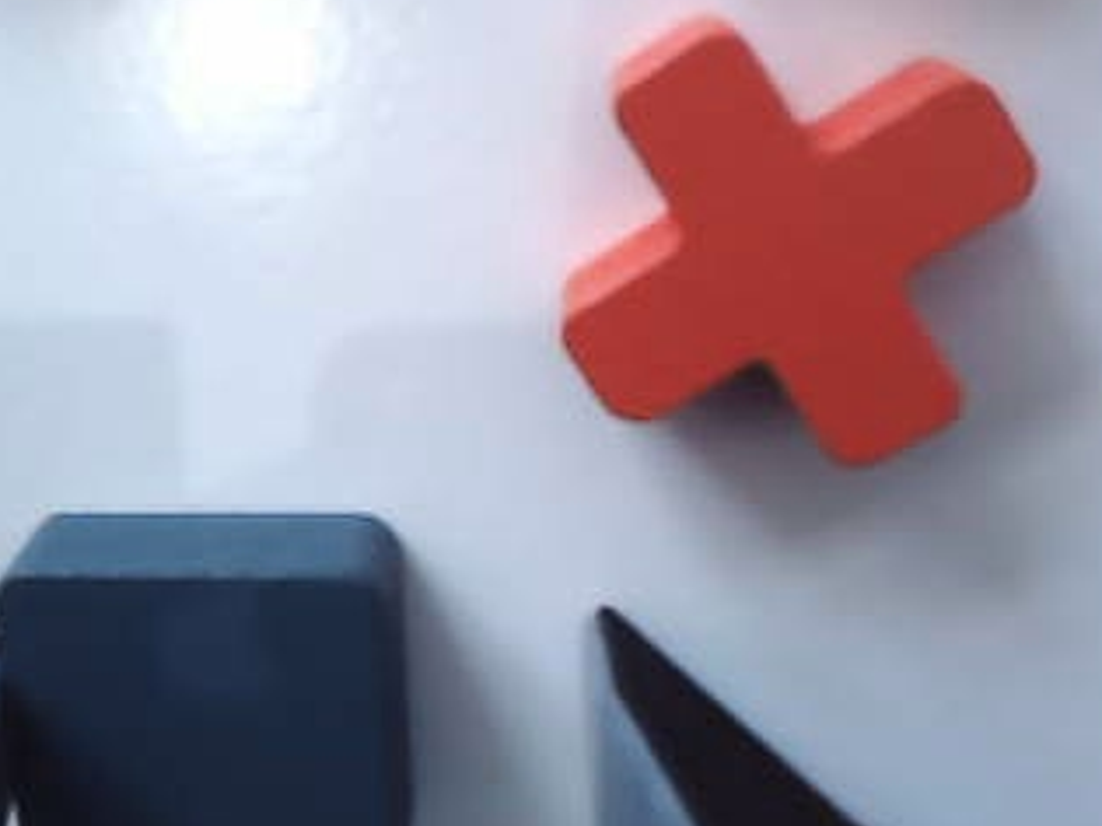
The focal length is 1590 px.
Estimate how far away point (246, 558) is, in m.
0.120
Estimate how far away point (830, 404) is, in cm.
11.6
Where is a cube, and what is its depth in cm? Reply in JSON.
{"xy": [204, 663], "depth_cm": 11.7}
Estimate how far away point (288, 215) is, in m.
0.127
